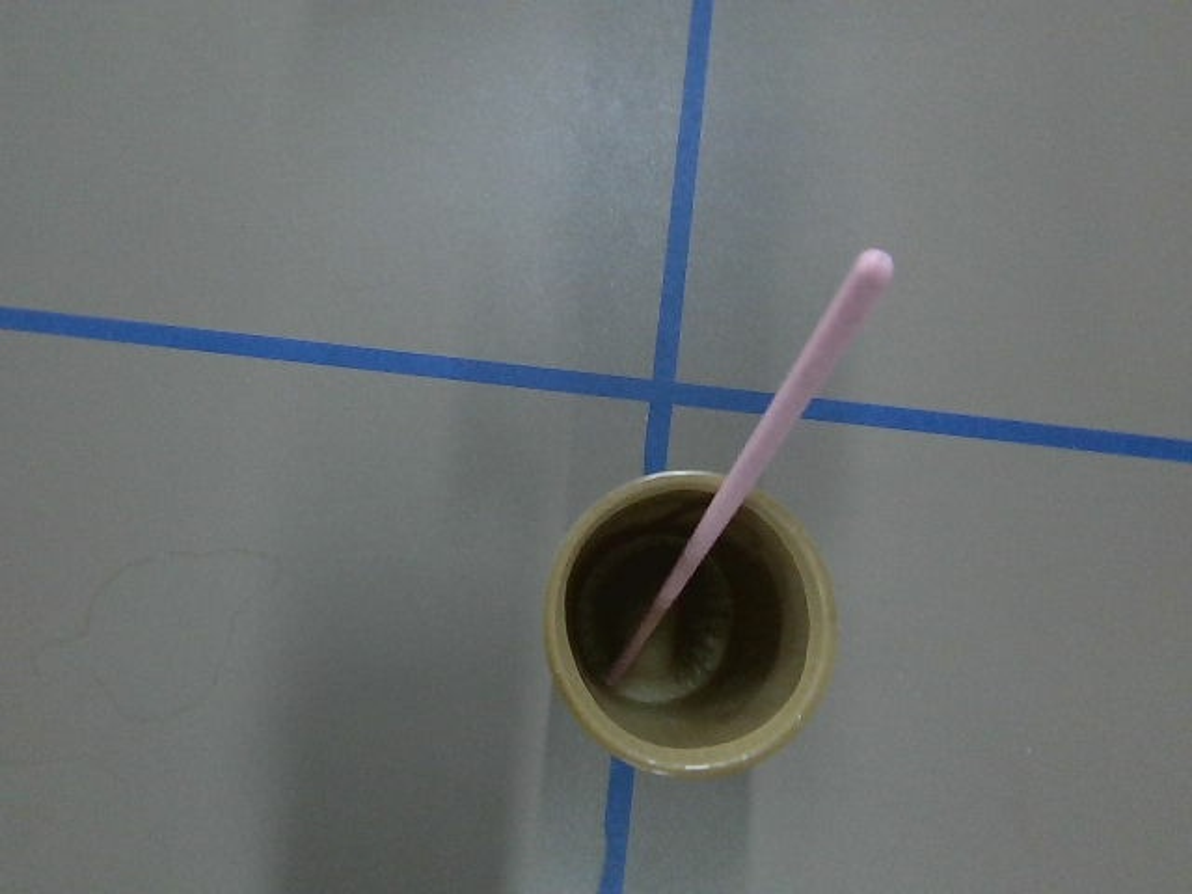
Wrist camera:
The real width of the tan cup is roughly 3.1 in.
